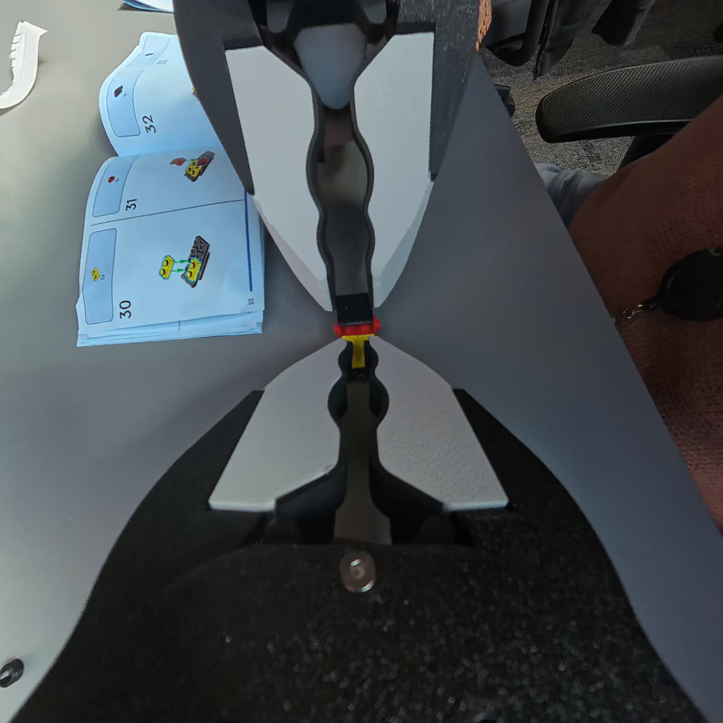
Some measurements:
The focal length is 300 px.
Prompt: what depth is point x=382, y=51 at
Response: 3.8in

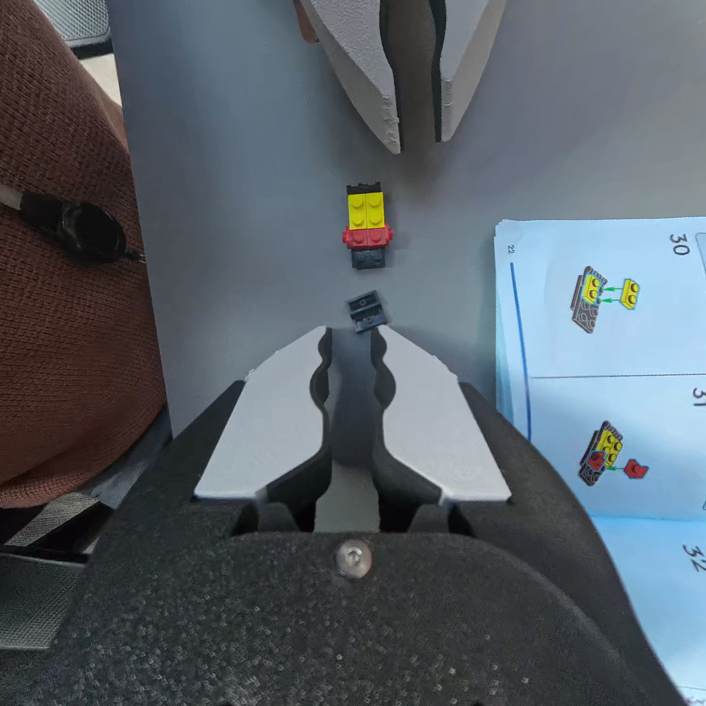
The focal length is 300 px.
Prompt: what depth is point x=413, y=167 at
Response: 5.6in

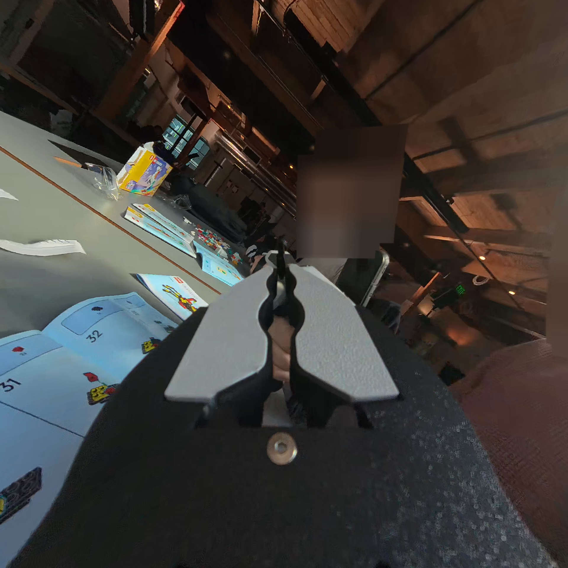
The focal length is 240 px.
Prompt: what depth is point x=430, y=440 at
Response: 2.1in

